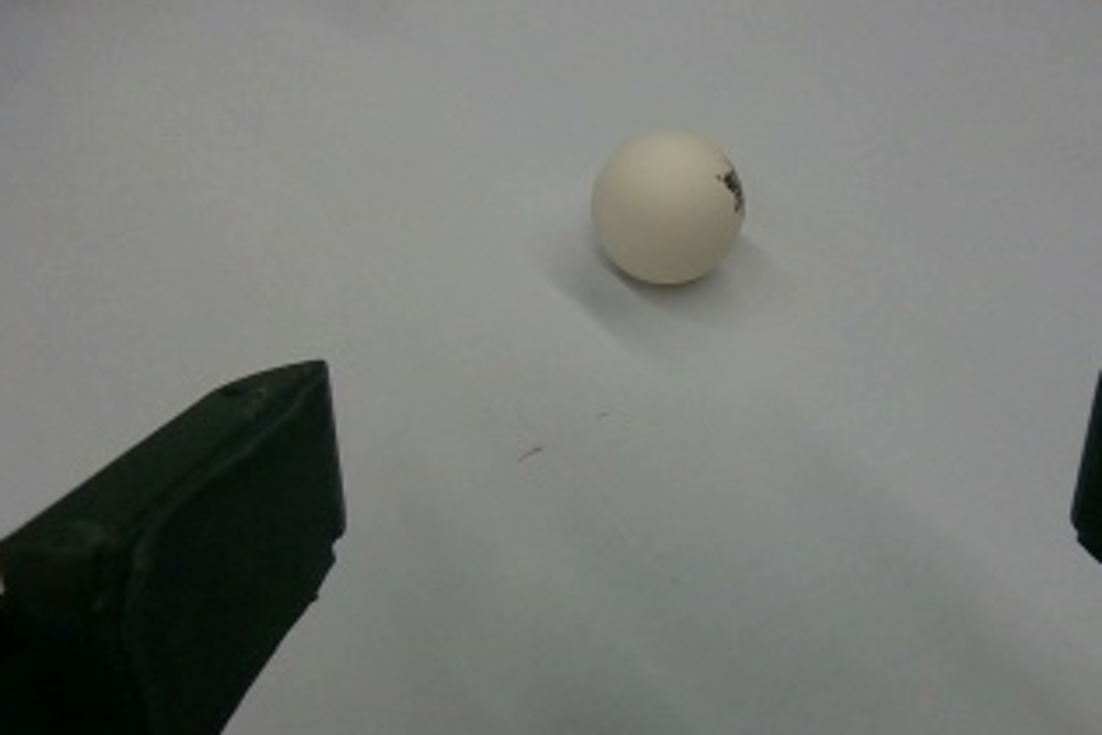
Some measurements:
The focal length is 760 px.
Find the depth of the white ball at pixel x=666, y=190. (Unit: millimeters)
about 185 millimeters
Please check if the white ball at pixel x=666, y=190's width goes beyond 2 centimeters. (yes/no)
yes
